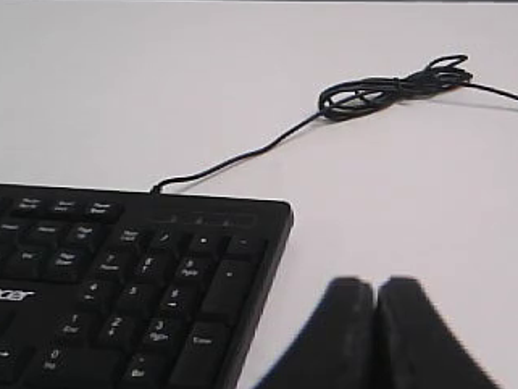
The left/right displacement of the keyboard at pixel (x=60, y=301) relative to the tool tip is 134 millimeters to the left.
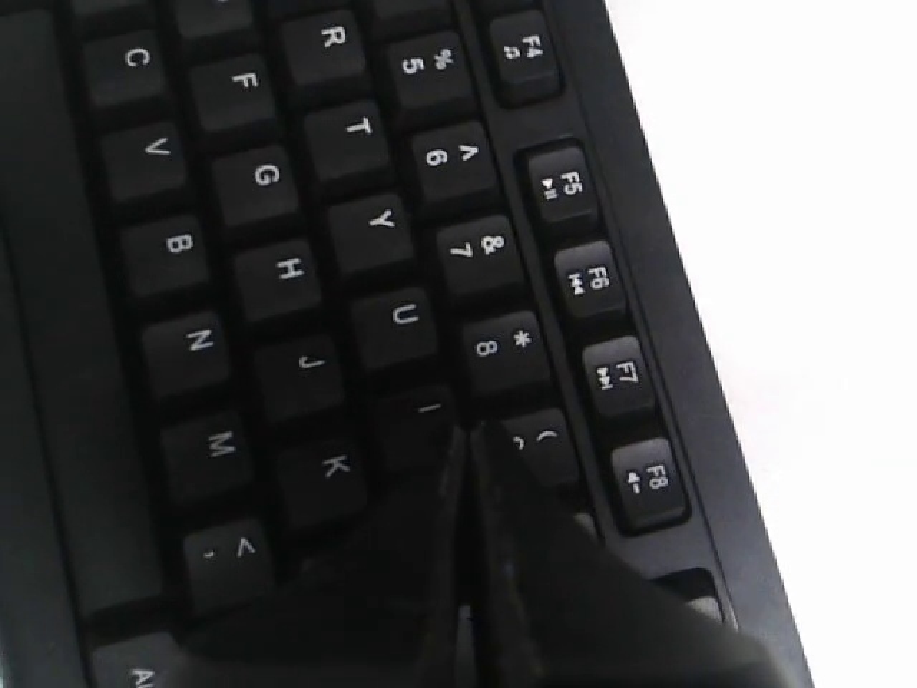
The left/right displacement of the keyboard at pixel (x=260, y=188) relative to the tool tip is 38 millimeters to the left.
